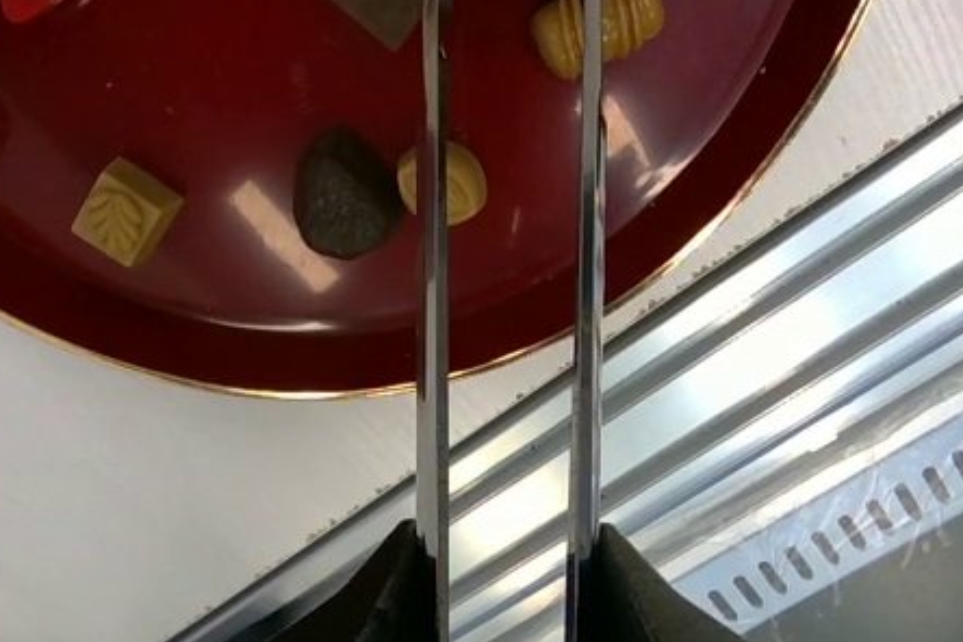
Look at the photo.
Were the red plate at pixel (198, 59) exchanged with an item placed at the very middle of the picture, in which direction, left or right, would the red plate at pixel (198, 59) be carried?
right
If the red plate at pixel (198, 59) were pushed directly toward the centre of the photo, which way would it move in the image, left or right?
right
